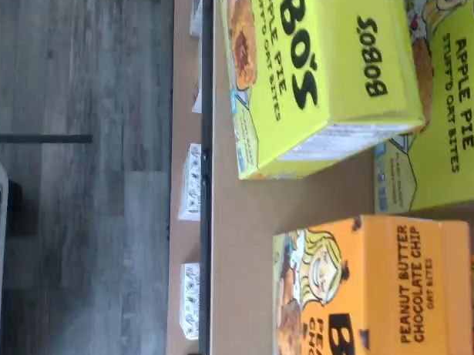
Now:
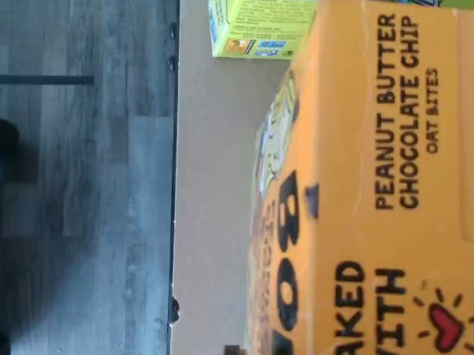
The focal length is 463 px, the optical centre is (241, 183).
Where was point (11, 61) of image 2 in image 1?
[13, 120]
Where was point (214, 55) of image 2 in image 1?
[240, 178]
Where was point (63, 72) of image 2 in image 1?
[63, 131]
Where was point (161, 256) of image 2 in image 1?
[155, 303]
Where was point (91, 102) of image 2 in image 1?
[89, 159]
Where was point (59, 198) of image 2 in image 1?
[58, 250]
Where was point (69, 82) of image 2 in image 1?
[69, 141]
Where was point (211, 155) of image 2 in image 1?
[239, 255]
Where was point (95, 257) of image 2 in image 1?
[92, 306]
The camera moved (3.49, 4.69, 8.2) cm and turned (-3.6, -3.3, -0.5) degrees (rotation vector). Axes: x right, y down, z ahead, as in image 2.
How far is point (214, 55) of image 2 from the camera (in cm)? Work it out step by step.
Same point in image 1: (240, 178)
Lens distortion: small
Corrected for the turn = (240, 178) rotated by (3.6, 3.3, 0.5) degrees = (267, 149)
Parallax in y = 149 - 55 = 94 px
Pixels from centre = 149 - 183 = -34 px
Depth = (focal length · move down - pixels from centre · move ahead) / parallax = (463 · 4.69 - (-34) · 8.2) / 94 = (2171.47 - (-278.8)) / 94 = 2450.27 / 94 = 26.1 cm
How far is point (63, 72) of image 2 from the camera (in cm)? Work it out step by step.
Same point in image 1: (63, 131)
Lens distortion: small
Corrected for the turn = (63, 131) rotated by (3.6, 3.3, 0.5) degrees = (92, 101)
Parallax in x = 92 - 63 = 29 px
Pixels from centre = 92 - 241 = -149 px
Depth = (focal length · move right - pixels from centre · move ahead) / parallax = (463 · 3.49 - (-149) · 8.2) / 29 = (1615.87 - (-1221.8)) / 29 = 2837.67 / 29 = 97.9 cm
